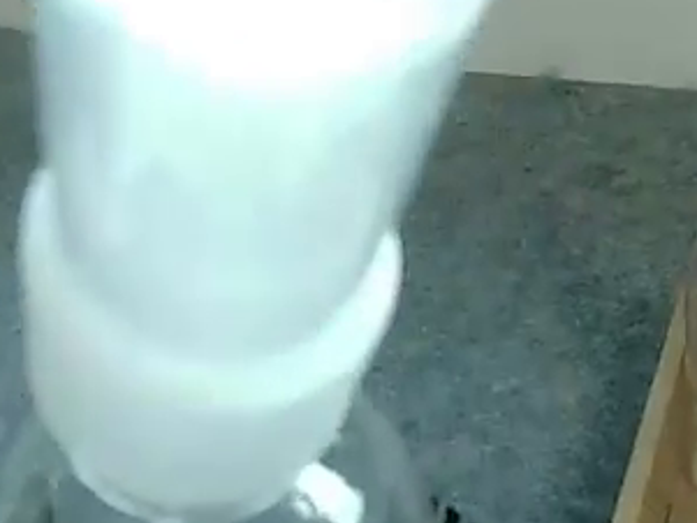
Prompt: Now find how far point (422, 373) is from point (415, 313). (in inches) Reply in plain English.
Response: 1.3 in

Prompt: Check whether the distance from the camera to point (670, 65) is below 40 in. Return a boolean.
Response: True

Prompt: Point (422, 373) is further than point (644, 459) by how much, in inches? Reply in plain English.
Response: Depth difference is 3.4 in.

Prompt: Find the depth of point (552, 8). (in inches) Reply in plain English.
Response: The camera is 18.4 in from point (552, 8).

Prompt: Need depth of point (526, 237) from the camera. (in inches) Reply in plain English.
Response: About 16.8 in.

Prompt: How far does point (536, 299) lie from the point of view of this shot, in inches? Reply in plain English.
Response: 15.7 in or so.

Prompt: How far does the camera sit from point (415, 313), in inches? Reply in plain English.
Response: I'd estimate 16.0 in.

